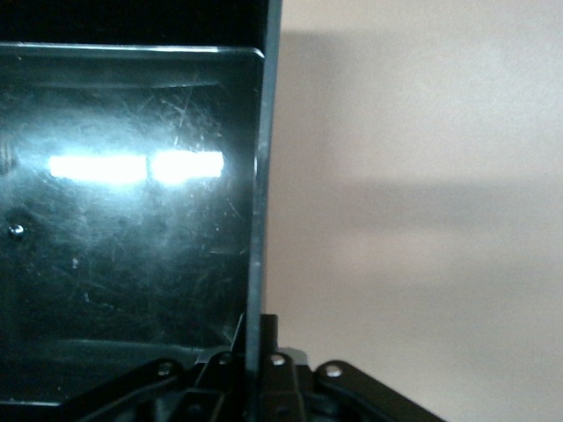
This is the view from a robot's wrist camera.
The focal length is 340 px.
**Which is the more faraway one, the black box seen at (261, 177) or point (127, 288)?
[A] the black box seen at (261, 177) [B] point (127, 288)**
B

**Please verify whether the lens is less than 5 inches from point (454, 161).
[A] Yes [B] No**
B

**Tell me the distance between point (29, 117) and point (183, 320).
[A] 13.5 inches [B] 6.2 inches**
B

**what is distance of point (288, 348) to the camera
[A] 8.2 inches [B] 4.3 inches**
A

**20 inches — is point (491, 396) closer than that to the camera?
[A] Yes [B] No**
A

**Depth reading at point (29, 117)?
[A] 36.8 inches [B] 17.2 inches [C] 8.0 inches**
C

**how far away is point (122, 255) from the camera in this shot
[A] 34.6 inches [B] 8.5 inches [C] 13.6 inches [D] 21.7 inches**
B

